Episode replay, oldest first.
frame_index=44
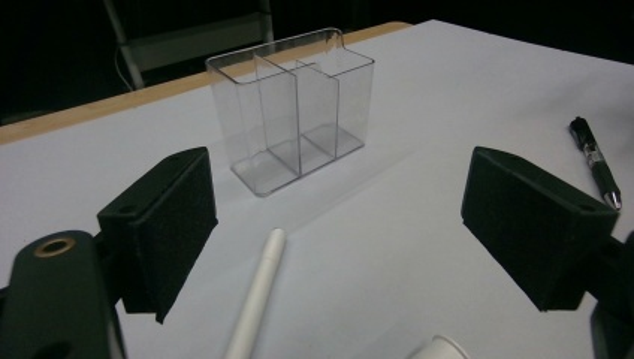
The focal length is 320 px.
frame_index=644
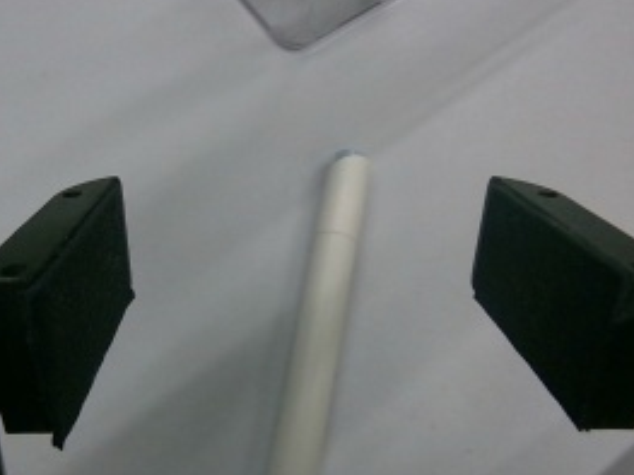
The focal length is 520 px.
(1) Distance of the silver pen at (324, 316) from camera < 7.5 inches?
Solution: Yep.
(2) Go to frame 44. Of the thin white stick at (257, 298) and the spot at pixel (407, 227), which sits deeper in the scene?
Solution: Probably the spot at pixel (407, 227).
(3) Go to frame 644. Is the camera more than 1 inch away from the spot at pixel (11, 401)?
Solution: Yep.
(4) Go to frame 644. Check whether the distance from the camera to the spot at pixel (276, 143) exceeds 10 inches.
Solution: Nope.
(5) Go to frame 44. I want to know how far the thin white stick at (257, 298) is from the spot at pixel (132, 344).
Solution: Roughly 2.9 inches.
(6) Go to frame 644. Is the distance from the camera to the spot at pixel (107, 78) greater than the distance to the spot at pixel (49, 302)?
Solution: Yep.
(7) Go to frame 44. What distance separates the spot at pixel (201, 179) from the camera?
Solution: Its depth is about 3.5 inches.
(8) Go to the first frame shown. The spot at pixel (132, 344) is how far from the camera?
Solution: Estimated at 7.1 inches.
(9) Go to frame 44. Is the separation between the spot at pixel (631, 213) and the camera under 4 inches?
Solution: Nope.
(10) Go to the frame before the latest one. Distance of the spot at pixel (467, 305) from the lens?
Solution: The camera is 7.7 inches from the spot at pixel (467, 305).
